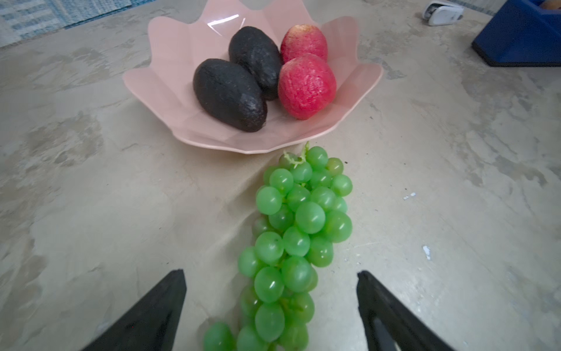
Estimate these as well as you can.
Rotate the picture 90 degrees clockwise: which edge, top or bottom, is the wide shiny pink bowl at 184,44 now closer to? Top
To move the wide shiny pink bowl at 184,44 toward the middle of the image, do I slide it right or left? Right
